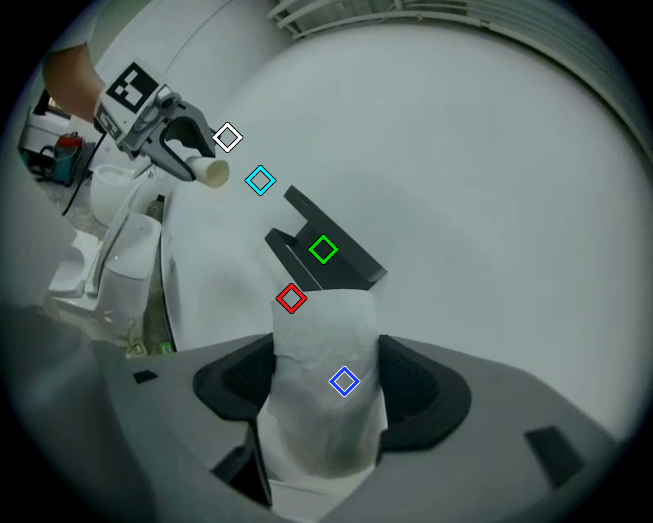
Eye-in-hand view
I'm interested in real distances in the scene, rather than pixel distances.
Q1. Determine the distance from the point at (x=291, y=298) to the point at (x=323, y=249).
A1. Approx. 21.0 cm.

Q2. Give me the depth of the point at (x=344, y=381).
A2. Approx. 5.3 cm.

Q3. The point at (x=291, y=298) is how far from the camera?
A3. Approx. 7.0 cm.

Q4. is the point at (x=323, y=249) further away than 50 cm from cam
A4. No.

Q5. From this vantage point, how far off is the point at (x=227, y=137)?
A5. Approx. 59.4 cm.

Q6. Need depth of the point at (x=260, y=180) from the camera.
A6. Approx. 38.1 cm.

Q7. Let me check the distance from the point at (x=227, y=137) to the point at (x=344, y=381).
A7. Approx. 103.0 cm.

